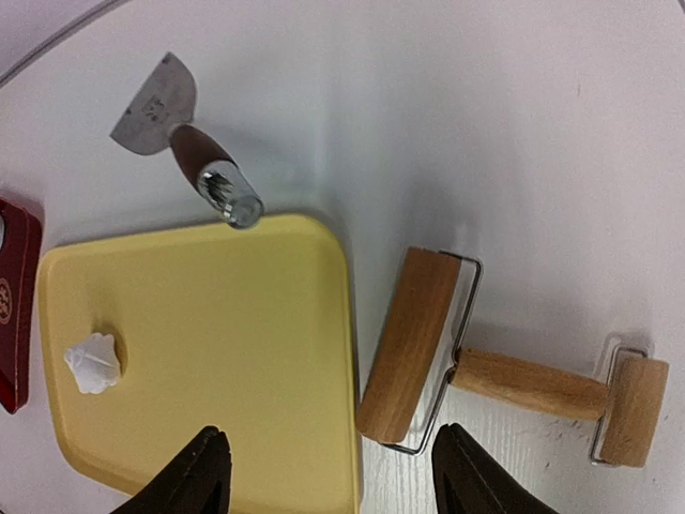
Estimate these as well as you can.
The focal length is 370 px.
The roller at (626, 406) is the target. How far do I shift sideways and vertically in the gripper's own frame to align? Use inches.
right: 6.2, down: 2.0
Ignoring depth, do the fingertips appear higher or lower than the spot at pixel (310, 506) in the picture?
higher
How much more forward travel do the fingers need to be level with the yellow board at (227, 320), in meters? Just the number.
0.129
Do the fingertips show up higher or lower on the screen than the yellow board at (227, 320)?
lower
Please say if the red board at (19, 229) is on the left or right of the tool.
left
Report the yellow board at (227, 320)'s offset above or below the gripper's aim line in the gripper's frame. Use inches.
down: 2.1
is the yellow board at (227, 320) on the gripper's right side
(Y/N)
N
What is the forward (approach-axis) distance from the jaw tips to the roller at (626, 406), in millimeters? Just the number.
33
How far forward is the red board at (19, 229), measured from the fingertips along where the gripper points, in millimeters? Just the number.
212
